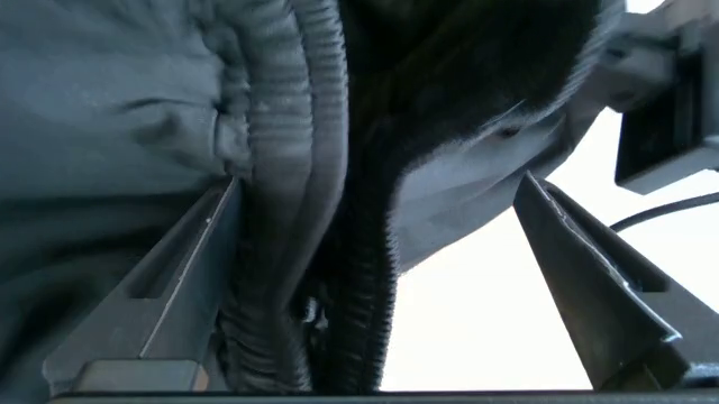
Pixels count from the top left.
Find the depth of the surface at (164, 134). A rough figure will do. Reply in plain English.
Answer:
Seen from the camera, the surface at (164, 134) lies at a depth of 12 cm.
Does the surface at (269, 163) lie farther from the camera than the surface at (656, 167)?
Answer:
No
Is it the case that the surface at (699, 120) lies farther from the camera than the surface at (647, 136)?
Answer:
No
Which one is less deep in the scene, the surface at (700, 92) or the surface at (645, 107)? Reply in plain English.
Answer:
Of the surface at (645, 107) and the surface at (700, 92), the one nearer the lens is the surface at (700, 92).
